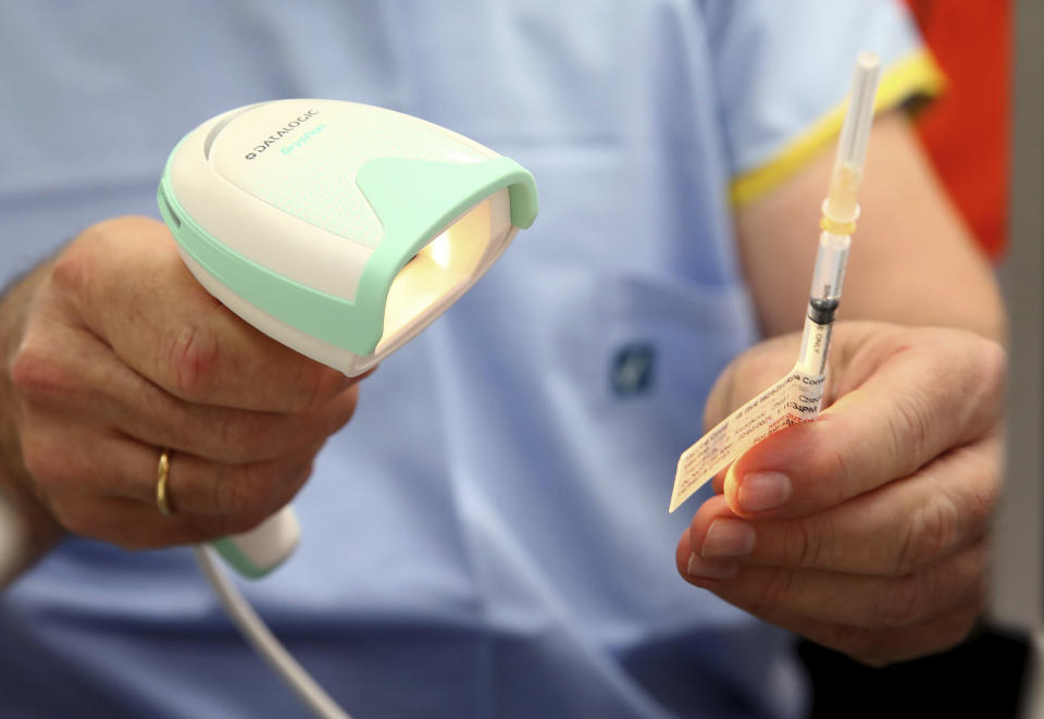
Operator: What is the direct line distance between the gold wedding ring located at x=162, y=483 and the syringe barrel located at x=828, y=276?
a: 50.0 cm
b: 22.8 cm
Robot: b
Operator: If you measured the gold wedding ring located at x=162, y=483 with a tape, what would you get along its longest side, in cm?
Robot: 2.2 cm
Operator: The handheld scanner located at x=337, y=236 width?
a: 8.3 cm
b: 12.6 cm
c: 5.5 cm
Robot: a
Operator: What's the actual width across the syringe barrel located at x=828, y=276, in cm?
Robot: 0.9 cm
